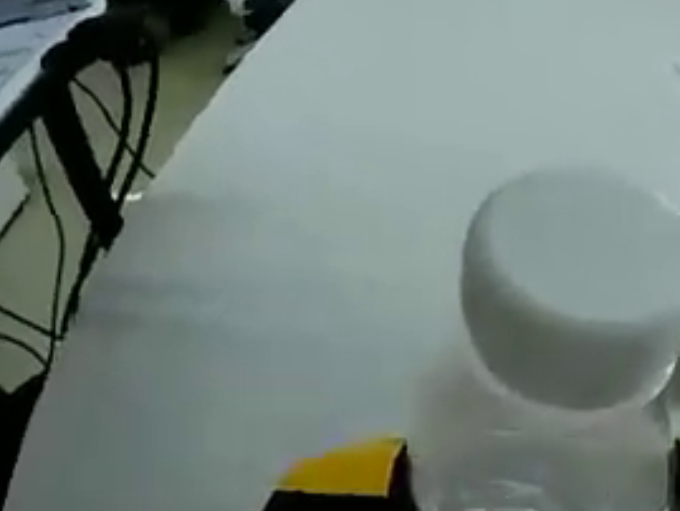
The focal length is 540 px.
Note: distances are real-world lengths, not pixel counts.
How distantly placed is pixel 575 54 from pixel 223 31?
7.841ft

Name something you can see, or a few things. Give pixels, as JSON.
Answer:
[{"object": "clear bottle", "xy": [554, 408]}]

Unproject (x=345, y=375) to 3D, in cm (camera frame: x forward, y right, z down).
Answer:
(25.6, 0.0, 5.7)

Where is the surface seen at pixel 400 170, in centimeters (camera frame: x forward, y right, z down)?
(36.0, 4.1, -5.7)

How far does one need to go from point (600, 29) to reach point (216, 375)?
0.523m

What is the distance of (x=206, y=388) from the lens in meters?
0.263

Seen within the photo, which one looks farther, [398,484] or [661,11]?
[661,11]

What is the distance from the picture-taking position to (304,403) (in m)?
0.249

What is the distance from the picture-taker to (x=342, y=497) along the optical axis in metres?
0.096

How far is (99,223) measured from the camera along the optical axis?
478 millimetres

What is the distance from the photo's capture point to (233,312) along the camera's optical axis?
294 millimetres

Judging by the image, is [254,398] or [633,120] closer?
[254,398]

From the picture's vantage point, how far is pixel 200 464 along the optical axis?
0.235 meters

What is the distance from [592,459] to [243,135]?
1.257 feet

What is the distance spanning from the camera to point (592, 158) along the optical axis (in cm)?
34.4

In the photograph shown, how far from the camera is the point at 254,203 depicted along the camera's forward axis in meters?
0.356

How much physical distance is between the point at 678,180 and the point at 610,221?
323 millimetres
